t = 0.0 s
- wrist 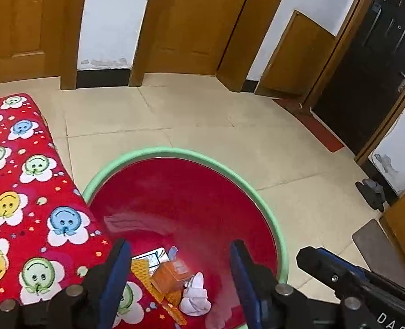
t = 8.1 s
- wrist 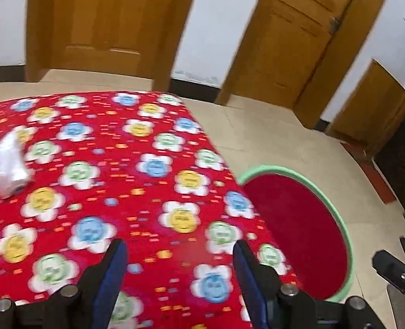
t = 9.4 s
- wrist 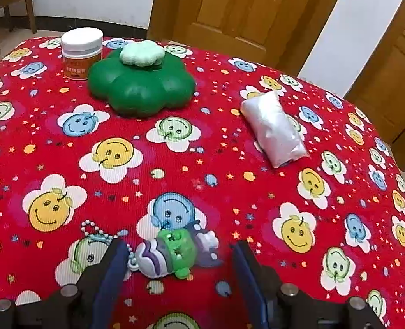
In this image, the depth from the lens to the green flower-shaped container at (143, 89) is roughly 17cm.
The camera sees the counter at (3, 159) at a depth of 12cm.
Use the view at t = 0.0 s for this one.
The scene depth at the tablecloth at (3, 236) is 13cm.
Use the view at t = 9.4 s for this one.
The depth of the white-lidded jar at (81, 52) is 18cm.
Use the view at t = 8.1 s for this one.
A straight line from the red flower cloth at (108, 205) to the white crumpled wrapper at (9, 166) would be 11cm long.
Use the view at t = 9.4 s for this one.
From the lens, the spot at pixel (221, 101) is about 22cm away.
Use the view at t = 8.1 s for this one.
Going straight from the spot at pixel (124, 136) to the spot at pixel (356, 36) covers 200cm.
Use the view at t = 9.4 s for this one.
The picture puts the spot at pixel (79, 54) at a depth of 18cm.
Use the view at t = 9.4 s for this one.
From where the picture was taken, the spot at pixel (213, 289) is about 11cm away.
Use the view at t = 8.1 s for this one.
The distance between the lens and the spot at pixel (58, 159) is 23cm.
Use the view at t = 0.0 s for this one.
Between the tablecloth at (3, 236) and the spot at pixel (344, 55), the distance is 273cm.
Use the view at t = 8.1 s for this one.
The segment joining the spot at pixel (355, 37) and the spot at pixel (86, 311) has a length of 215cm.
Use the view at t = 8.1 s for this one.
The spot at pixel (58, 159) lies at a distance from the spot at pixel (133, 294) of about 17cm.
